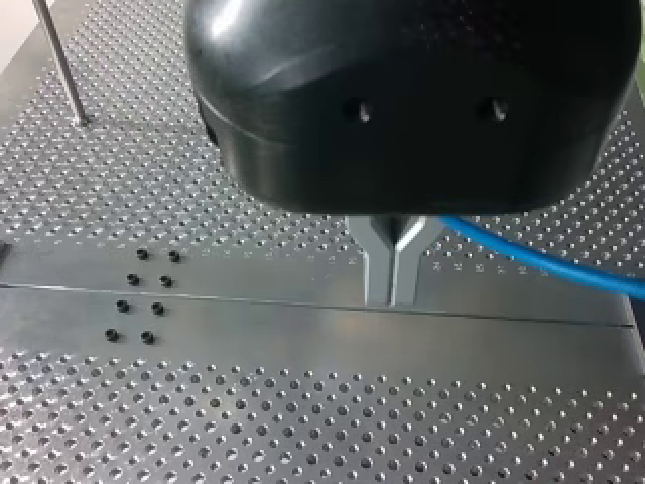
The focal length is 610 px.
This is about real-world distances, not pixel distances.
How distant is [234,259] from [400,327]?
0.556ft

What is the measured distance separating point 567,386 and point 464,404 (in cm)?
8.7

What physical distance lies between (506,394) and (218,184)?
0.356 m

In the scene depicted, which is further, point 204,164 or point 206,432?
point 204,164

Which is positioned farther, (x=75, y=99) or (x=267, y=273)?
(x=75, y=99)

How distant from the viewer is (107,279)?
1.853 ft

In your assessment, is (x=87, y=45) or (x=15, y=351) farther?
(x=87, y=45)

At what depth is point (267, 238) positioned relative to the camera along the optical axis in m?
0.597

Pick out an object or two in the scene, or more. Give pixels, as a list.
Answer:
- cable (557, 265)

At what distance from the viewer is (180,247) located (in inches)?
23.26

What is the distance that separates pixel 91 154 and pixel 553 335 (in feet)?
1.672

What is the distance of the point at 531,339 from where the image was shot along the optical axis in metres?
0.516

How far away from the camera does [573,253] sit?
581mm

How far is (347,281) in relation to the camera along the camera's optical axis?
56.1 centimetres

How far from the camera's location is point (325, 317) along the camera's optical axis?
534 millimetres

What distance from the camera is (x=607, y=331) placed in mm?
521

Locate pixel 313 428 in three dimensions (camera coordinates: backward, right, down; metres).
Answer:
(-0.465, -0.007, 0.143)

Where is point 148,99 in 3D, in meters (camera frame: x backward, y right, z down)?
(-0.749, -0.208, -0.170)
